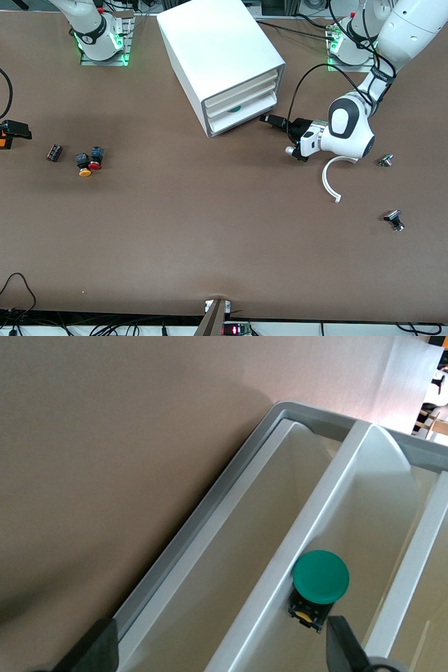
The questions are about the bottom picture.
To aim the arm at the button located at 319,579, jog it 5.7 cm right and 0.1 cm up.
The camera sees the button located at 319,579 at a depth of 22.4 cm.
